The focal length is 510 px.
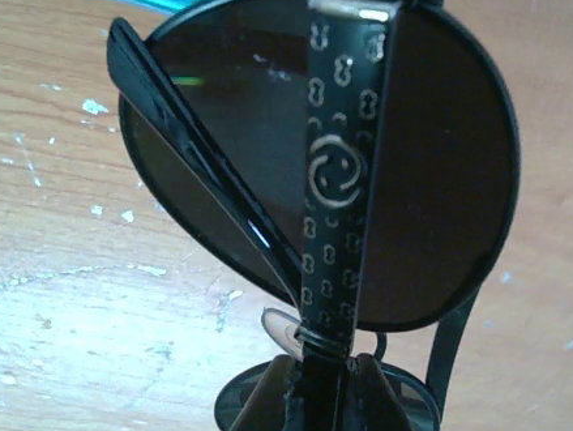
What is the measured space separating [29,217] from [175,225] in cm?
5.7

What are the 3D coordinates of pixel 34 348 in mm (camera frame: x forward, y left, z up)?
(221, 106, -56)

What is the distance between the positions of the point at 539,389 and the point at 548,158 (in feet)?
0.357

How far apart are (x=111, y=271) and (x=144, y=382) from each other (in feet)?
0.171

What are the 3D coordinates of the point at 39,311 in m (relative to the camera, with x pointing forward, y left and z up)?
(0.217, 0.102, -0.040)

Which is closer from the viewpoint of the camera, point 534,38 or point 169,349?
point 534,38

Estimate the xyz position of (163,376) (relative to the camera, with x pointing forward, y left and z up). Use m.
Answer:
(0.226, 0.053, -0.070)

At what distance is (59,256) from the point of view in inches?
8.32

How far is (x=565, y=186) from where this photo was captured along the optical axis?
206mm

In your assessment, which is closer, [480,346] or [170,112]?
[170,112]

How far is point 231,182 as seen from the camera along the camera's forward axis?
3.28 inches

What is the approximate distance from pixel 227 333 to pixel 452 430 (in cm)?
11.5

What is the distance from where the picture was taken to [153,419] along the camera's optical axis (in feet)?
0.760

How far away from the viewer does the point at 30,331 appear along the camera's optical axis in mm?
219

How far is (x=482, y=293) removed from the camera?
0.716 ft

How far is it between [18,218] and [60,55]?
0.066 meters

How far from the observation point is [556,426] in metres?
0.237

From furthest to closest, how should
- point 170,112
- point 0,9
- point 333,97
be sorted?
1. point 0,9
2. point 170,112
3. point 333,97

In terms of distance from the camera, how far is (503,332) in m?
0.224

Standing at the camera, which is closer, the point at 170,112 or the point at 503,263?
the point at 170,112

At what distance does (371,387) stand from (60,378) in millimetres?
188

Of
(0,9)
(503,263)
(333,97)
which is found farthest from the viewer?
(503,263)

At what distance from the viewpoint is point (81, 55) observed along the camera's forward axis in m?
0.191
